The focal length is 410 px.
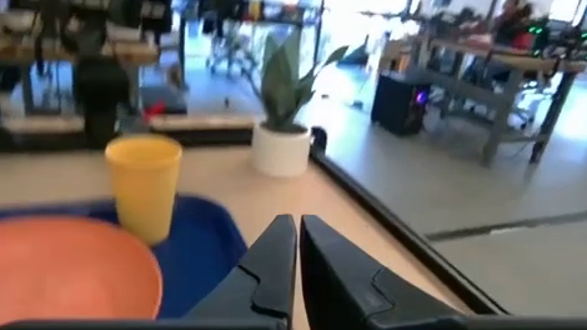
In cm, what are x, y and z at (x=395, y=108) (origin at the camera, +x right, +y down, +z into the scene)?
(89.8, -50.6, 368.4)

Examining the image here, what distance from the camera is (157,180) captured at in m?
0.361

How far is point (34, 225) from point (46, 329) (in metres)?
0.387

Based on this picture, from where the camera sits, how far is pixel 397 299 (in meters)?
0.064

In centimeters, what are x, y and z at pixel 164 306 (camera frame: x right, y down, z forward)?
(-10.5, 11.5, 32.0)

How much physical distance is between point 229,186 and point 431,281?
25.6cm

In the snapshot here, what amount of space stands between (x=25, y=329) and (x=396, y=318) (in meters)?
0.046

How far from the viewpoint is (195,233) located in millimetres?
404

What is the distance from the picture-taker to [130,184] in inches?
14.07

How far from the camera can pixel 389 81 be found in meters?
3.716

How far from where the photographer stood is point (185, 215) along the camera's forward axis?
425 mm

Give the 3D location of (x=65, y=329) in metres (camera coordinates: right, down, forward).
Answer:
(-0.019, 0.014, 0.033)

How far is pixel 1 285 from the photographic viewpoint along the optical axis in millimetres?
302

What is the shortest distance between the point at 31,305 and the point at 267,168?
33.1 cm

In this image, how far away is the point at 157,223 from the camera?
0.378m

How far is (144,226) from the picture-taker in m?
0.374
